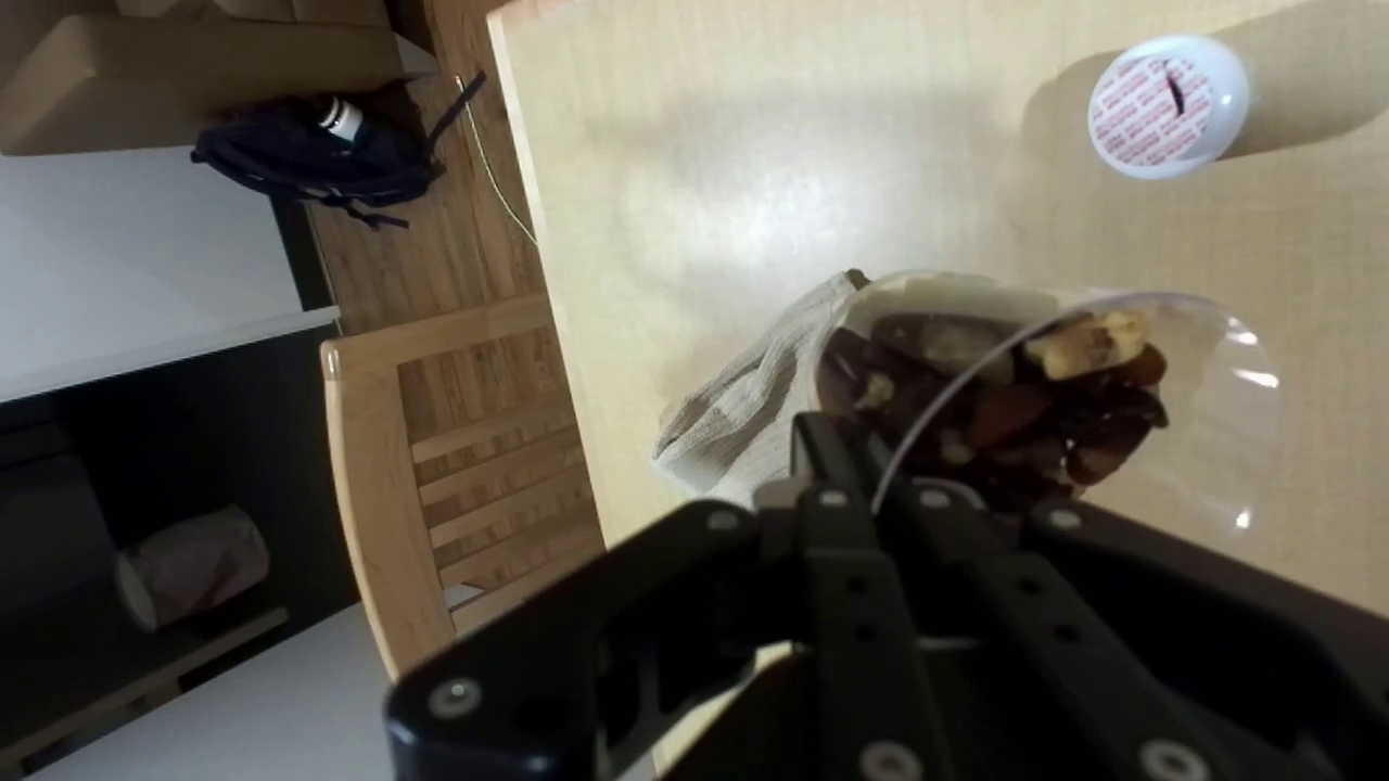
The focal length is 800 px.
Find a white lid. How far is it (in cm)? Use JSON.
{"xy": [1169, 99], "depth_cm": 27.1}
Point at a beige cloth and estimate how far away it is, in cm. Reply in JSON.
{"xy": [721, 451], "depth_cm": 51.4}
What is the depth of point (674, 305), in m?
0.554
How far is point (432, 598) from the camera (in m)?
0.792
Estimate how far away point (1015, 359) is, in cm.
16.1
